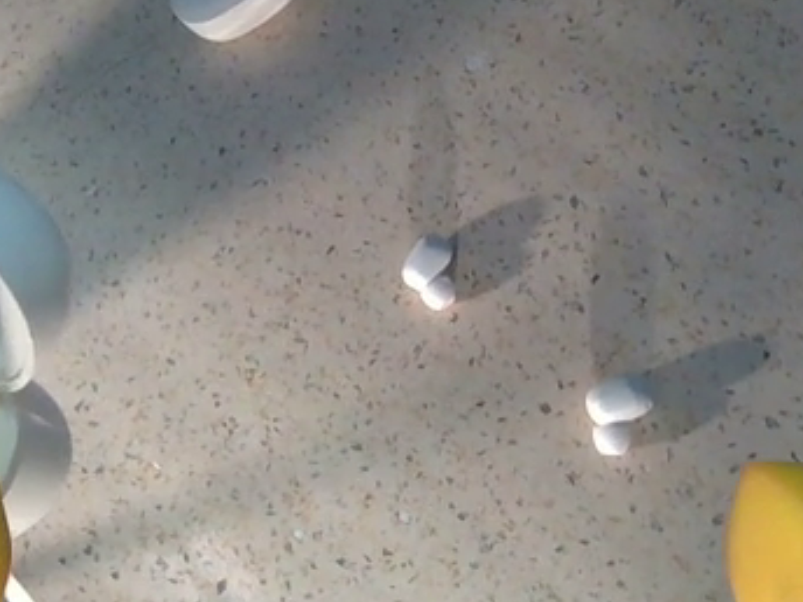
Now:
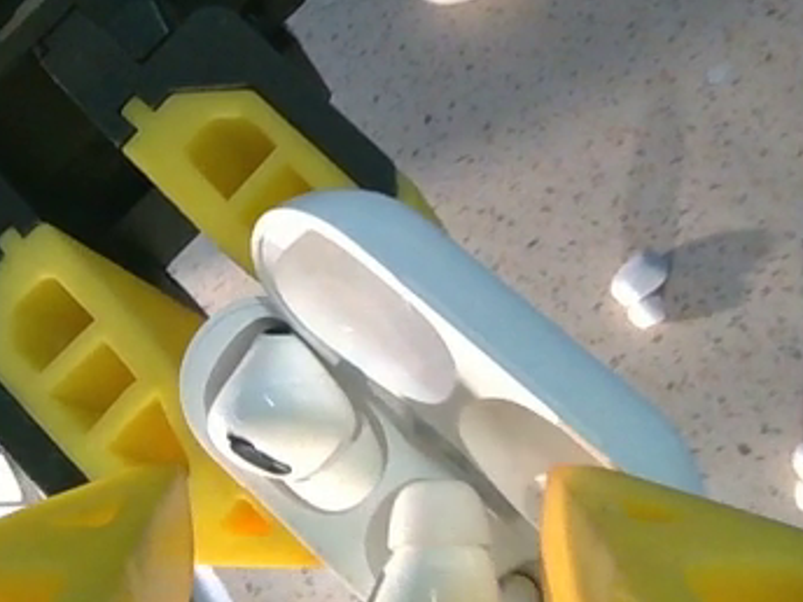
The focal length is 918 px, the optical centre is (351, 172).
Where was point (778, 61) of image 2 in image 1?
[527, 40]
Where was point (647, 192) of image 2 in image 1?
[428, 181]
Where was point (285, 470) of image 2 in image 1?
moved
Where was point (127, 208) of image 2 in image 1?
out of view
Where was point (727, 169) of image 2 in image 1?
[495, 146]
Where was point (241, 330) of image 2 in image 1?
moved
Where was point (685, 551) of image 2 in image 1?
on the gripper
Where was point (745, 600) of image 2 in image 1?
on the gripper
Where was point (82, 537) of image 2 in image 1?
on the gripper
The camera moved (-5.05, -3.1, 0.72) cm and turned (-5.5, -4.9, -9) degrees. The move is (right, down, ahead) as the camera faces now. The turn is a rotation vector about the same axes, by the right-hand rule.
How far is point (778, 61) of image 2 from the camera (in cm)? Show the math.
Match in image 1: (527, 40)
Lens distortion: small
With the camera's turn undone = (527, 40) rotated by (5.5, 4.9, 9) degrees = (640, -18)
Disparity in x = 640 - 778 = -138 px
Pixels from centre = 640 - 351 = 289 px
Depth = (focal length × move right - pixels from centre × move ahead) / disparity = (918 × (-5.05) - 289 × 0.72) / (-138) = (-4635.9 - 208.08) / (-138) = -4843.98 / (-138) = 35.1 cm
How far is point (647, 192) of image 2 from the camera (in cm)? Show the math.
Match in image 1: (428, 181)
Lens distortion: small
With the camera's turn undone = (428, 181) rotated by (5.5, 4.9, 9) degrees = (512, 111)
Disparity in x = 512 - 647 = -135 px
Pixels from centre = 512 - 351 = 161 px
Depth = (focal length × move right - pixels from centre × move ahead) / disparity = (918 × (-5.05) - 161 × 0.72) / (-135) = (-4635.9 - 115.92) / (-135) = -4751.82 / (-135) = 35.2 cm
